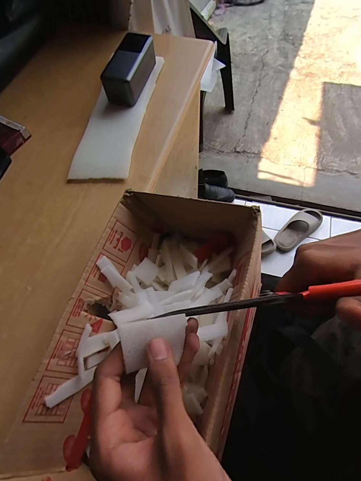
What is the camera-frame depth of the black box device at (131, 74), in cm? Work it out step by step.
Opposite edges: (147, 34), (112, 104)
Actual size parallel to the image plane ~ 14.1 cm
Size in the image = sqrt((147 - 112)**2 + (104 - 34)**2) = 78 px
Focal length ~ 250 px
Depth = focal length * actual size / size in the image = 250 * 14.1 / 78 = 45.2 cm
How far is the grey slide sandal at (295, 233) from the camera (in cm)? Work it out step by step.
Opposite edges: (276, 248), (320, 212)
Actual size parallel to the image plane ~ 25.6 cm
Size in the image = sqrt((320 - 276)**2 + (248 - 212)**2) = 57 px
Depth = focal length * actual size / size in the image = 250 * 25.6 / 57 = 112.3 cm
